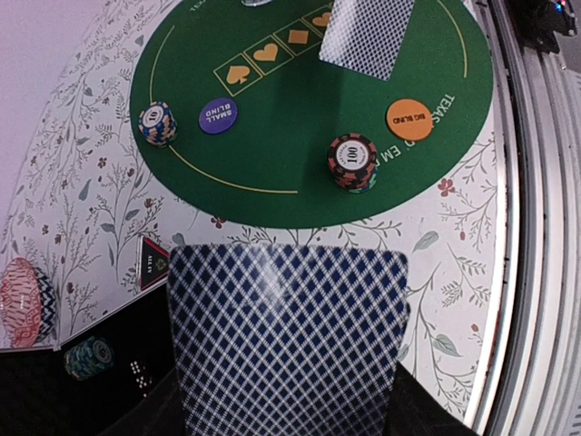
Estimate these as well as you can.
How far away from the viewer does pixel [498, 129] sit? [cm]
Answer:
27.4 centimetres
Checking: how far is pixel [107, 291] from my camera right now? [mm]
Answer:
315 millimetres
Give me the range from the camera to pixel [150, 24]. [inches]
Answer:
16.3 inches
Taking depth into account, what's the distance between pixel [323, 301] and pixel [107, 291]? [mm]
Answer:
334 millimetres
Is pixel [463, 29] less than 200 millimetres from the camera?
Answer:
no
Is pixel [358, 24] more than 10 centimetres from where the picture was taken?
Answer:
yes
